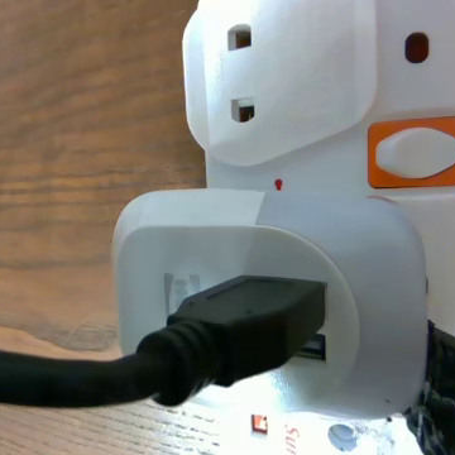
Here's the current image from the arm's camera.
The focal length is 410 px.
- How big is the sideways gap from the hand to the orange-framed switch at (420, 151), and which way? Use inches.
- right: 2.2 inches
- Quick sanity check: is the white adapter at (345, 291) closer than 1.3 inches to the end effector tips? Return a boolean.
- false
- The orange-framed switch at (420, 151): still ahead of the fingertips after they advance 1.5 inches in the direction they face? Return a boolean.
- false
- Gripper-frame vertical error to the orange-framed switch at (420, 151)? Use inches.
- up: 1.9 inches
